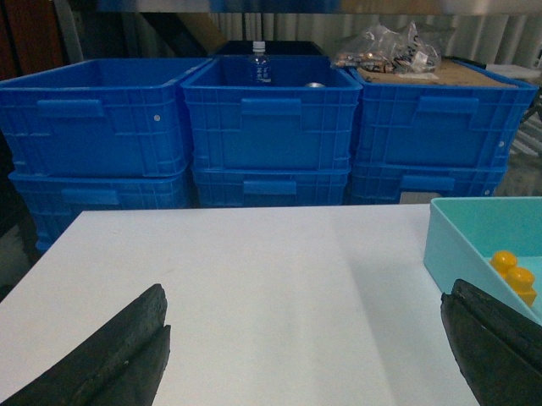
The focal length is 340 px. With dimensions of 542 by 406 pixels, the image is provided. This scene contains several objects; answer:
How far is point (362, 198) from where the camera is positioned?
0.727 meters

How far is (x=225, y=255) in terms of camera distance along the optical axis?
1.683 ft

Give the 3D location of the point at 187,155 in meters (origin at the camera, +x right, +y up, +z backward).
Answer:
(-0.173, 0.108, -0.650)

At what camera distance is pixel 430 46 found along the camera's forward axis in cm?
82.6

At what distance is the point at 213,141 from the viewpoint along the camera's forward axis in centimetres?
62.5

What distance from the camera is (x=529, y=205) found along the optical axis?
46.5cm

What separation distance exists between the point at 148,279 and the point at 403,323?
332 millimetres

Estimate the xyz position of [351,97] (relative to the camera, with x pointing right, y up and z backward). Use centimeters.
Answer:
(12.5, 19.6, -58.7)

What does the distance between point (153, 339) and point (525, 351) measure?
8.6 centimetres

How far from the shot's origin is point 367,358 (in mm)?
359

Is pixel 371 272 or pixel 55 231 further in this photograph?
pixel 55 231

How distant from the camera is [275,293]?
1.456 feet

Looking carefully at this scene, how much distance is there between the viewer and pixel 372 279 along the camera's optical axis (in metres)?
0.465

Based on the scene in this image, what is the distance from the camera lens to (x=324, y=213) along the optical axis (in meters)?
0.617

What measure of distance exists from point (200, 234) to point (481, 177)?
22.06 inches

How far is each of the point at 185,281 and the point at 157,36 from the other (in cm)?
119.7

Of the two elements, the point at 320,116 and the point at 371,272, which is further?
the point at 320,116

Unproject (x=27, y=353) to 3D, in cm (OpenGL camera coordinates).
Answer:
(-26.8, -15.2, -36.4)

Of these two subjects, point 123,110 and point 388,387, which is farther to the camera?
point 123,110

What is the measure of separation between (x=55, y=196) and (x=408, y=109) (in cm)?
67.2

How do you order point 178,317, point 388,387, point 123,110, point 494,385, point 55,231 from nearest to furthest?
1. point 494,385
2. point 388,387
3. point 178,317
4. point 123,110
5. point 55,231

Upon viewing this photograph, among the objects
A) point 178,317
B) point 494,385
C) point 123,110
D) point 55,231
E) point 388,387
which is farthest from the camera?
point 55,231

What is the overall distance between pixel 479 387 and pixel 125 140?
60.2 cm
